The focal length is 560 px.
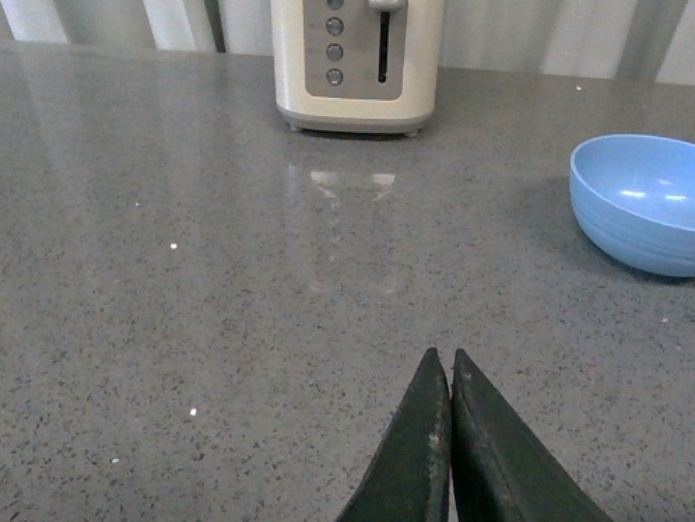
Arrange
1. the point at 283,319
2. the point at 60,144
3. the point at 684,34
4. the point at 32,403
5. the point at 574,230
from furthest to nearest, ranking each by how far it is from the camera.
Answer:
the point at 684,34
the point at 60,144
the point at 574,230
the point at 283,319
the point at 32,403

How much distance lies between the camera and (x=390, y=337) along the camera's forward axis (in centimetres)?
31.7

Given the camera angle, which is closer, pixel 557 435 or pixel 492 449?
pixel 492 449

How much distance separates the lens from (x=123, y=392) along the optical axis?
0.930ft

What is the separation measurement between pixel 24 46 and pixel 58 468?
2.451 feet

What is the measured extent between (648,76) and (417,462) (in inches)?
32.98

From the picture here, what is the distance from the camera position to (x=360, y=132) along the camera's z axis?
21.31 inches

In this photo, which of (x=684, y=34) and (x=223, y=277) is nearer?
(x=223, y=277)

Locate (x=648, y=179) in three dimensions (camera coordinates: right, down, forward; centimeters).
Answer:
(23.4, -6.3, 41.7)

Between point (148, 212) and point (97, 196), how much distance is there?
5.2cm

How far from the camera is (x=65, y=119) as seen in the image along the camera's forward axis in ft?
1.901

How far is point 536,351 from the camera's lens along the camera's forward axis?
0.308m

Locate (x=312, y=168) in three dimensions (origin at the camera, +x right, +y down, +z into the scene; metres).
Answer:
(-0.030, -0.081, 0.495)

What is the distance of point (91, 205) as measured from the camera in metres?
0.438

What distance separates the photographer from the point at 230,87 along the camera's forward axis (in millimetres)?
671

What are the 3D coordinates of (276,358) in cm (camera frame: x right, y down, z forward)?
(-3.8, 5.2, 30.3)

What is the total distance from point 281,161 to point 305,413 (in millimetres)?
286

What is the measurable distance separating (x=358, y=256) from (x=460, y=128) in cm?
26.6

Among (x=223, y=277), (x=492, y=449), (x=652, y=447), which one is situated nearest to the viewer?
(x=492, y=449)

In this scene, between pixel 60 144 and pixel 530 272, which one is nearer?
pixel 530 272

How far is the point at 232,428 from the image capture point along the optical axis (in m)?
0.265

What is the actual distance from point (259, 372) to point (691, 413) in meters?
0.222

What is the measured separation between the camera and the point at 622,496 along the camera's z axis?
23.5cm
